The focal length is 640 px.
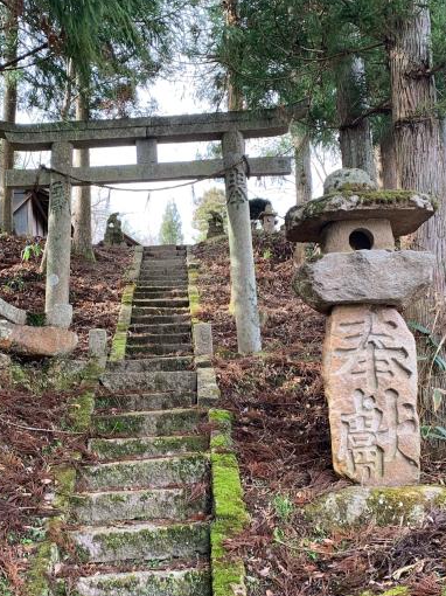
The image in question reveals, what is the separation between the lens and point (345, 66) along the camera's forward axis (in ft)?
24.1

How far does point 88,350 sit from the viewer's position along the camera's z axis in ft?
27.2

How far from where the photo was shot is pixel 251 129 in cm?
937

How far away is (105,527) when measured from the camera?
458 cm

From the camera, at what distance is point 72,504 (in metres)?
4.83

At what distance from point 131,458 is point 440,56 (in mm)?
4556

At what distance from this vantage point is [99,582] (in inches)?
158

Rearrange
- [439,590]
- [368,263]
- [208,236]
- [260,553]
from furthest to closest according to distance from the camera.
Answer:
[208,236] > [368,263] > [260,553] > [439,590]

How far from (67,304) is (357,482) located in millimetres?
5554

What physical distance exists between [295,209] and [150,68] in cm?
490

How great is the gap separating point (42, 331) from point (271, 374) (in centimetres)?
272

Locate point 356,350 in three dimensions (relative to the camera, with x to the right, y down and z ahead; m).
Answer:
(1.05, 0.42, 5.15)

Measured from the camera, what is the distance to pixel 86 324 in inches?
384

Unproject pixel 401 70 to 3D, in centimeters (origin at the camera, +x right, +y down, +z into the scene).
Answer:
(159, -203, 619)

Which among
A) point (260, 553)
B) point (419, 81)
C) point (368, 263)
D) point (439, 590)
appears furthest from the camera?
point (419, 81)

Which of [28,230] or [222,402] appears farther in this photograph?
[28,230]

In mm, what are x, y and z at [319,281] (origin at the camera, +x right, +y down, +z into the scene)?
(740, -120, 5094)

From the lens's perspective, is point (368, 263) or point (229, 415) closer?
point (368, 263)

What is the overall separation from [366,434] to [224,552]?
1.54m

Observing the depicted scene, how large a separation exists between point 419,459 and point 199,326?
4.17 metres

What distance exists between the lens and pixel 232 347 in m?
8.87

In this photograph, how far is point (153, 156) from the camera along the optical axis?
370 inches

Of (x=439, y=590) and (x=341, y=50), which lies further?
(x=341, y=50)
